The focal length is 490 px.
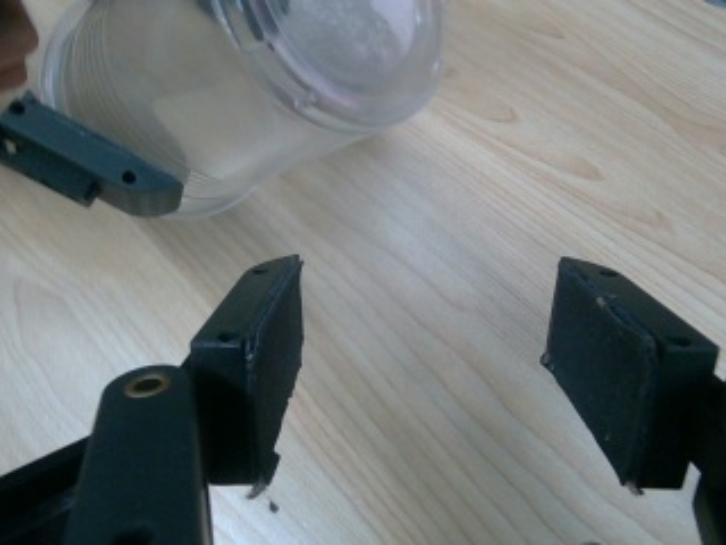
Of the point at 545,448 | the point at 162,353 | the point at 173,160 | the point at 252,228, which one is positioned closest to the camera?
the point at 173,160

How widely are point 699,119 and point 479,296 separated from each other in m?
0.149

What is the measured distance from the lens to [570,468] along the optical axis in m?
0.177

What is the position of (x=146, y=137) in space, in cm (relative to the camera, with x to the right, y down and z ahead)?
(-6.3, -4.0, 14.6)

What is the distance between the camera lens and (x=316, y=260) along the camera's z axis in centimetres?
21.7

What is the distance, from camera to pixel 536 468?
178mm

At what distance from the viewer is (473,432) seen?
184 mm

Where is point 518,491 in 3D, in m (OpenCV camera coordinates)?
(0.056, 0.079, 0.175)

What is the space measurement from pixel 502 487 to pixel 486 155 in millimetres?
147

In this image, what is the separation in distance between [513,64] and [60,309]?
24.9 cm

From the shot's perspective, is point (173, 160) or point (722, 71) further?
point (722, 71)

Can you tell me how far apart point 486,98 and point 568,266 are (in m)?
0.176

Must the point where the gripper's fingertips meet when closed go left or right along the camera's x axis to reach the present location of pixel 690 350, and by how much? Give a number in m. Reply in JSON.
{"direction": "right", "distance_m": 0.035}

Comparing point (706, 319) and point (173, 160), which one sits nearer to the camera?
point (173, 160)

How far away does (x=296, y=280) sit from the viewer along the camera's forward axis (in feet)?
0.334

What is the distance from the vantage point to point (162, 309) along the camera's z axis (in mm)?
211

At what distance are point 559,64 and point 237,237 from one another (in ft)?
0.620

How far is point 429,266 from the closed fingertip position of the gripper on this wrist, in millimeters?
103

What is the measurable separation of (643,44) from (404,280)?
19.0 cm

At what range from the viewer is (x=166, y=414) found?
6.4 cm

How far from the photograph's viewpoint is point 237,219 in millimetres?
228

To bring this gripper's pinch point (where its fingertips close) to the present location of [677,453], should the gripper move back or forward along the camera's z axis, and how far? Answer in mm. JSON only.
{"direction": "back", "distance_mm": 39}

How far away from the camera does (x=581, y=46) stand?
0.261 metres

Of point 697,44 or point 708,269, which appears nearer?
point 708,269

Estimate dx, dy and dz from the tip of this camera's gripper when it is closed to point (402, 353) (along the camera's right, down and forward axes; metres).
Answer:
(0.004, 0.024, 0.087)

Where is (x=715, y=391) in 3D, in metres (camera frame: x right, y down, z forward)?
(0.051, 0.017, 0.069)

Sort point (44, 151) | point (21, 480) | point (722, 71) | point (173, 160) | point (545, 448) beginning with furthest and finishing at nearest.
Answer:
point (722, 71), point (545, 448), point (173, 160), point (44, 151), point (21, 480)
